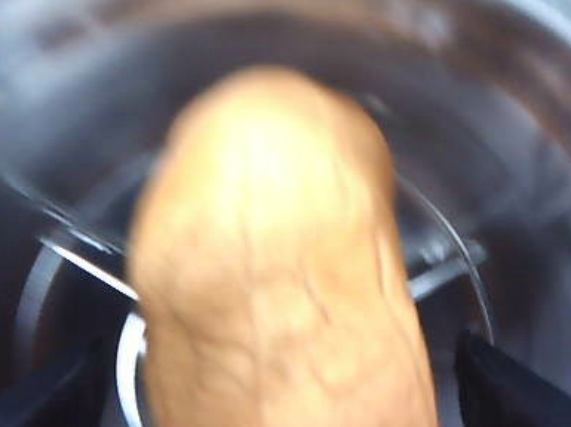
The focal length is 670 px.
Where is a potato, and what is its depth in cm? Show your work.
Location: (278, 288)
Edges: (146, 337), (411, 298)
Apparent span = √((411 - 146)² + (337 - 298)²) = 268 px
Actual span ≈ 4.1 cm
Distance from the camera = focal length × actual span / apparent span = 670 × 4.1 / 268 = 10.2 cm
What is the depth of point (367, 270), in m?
0.098
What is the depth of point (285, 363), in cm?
9.3
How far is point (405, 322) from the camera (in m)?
0.098
